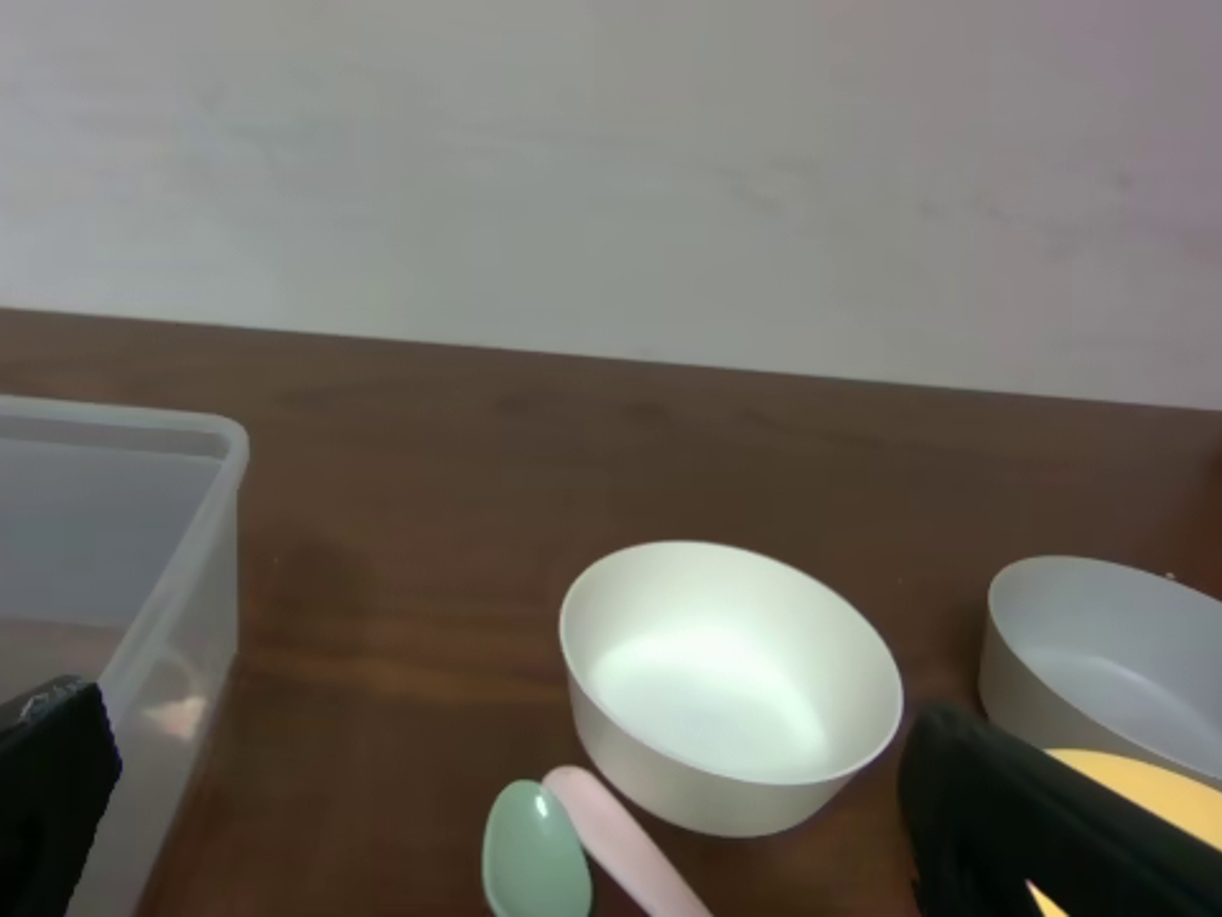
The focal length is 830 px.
Q: hey, in this photo is the white bowl at (x=737, y=689) on the left or right side of the green spoon at (x=538, y=877)?
A: right
Q: Would a 5.9 cm gap between the fingers be wide enough for the white bowl at (x=737, y=689)?
A: No
Q: If the white bowl at (x=737, y=689) is your reference, is the pink spoon at (x=617, y=841) up or down in this image?
A: down
Q: On screen, must the green spoon at (x=538, y=877) move down or up to reach the white bowl at (x=737, y=689)?
A: up
